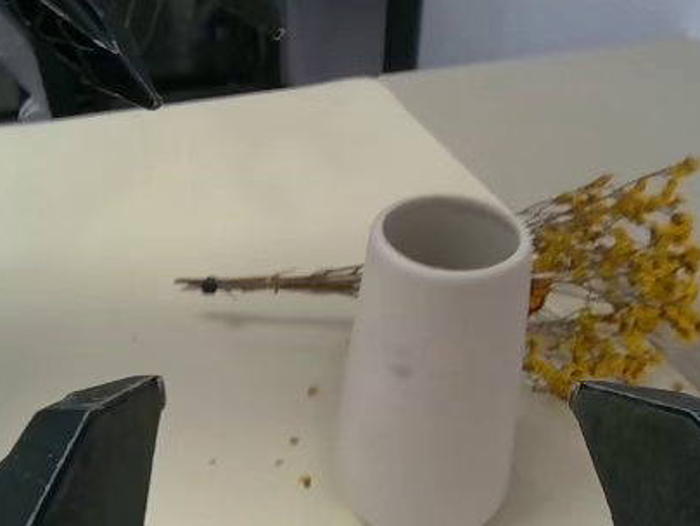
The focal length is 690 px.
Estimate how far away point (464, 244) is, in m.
0.269
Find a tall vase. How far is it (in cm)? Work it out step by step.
Location: (429, 402)
Opposite edges: (348, 360), (518, 378)
Size in pixels = sqrt((518 - 348)^2 + (378 - 360)^2) = 171 px
True size ≈ 6.8 cm
Depth = focal length * true size / size in pixels = 690 * 6.8 / 171 = 27.4 cm
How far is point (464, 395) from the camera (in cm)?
25.8
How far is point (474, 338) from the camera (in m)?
0.243
